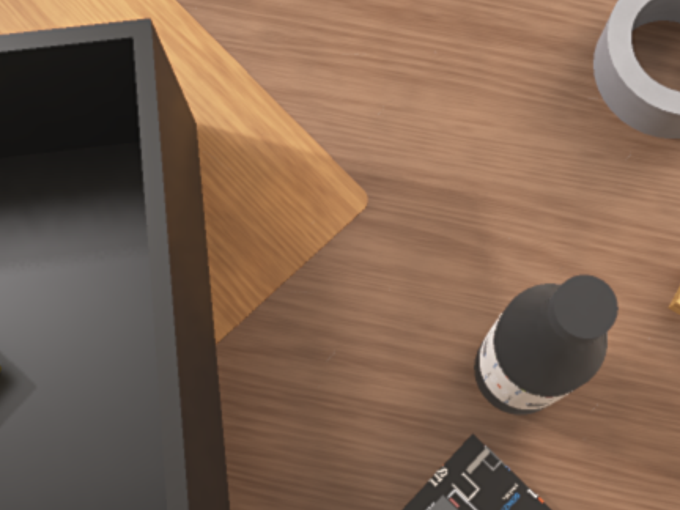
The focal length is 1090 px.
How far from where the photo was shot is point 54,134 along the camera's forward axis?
2.402 ft

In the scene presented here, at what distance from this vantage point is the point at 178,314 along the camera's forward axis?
1.915 ft

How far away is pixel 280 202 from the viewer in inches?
29.72

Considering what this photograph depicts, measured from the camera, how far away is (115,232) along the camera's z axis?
75.0cm

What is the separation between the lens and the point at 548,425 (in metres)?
0.72

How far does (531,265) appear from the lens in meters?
0.74

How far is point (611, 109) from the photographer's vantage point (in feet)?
2.51

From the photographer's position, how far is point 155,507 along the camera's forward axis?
0.71 meters

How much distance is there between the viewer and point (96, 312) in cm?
73.7
